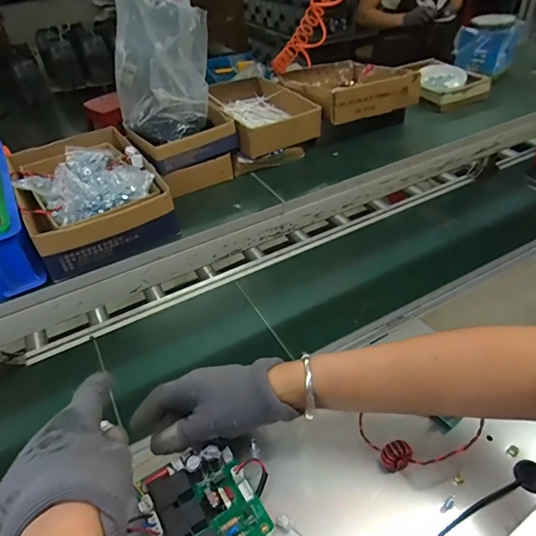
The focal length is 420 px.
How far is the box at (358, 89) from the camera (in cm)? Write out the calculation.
Edge pixels: (293, 91), (418, 70)
True size ≈ 22.9 cm
Apparent size = √((418 − 293)² + (91 − 70)²) = 127 px
Distance = focal length × true size ÷ apparent size = 420 × 22.9 ÷ 127 = 75.7 cm
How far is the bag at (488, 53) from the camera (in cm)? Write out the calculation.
Edge pixels: (454, 42), (518, 42)
True size ≈ 13.5 cm
Apparent size = 518 − 454 = 64 px
Distance = focal length × true size ÷ apparent size = 420 × 13.5 ÷ 64 = 88.6 cm
